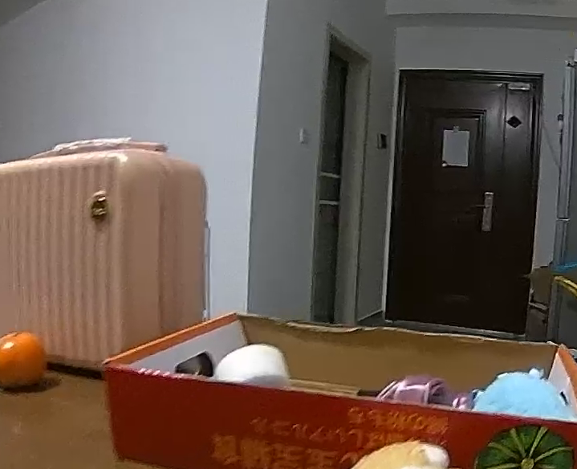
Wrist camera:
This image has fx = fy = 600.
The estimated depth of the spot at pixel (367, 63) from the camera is 434 cm.
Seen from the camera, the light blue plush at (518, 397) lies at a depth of 34 cm.
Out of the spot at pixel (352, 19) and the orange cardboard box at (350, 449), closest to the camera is the orange cardboard box at (350, 449).
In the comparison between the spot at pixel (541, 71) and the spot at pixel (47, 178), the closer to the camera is the spot at pixel (47, 178).
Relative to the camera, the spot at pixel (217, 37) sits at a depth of 304 cm.
